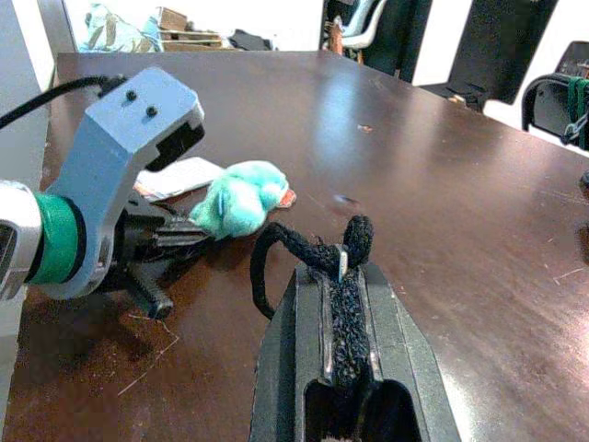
How wide is the teal plush toy at x=250, y=188, for grasping purposes? Answer in a sentence. I'd say 51 mm.
What's the camera depth reading for the teal plush toy at x=250, y=188? Answer in a sentence. The camera is 295 mm from the teal plush toy at x=250, y=188.
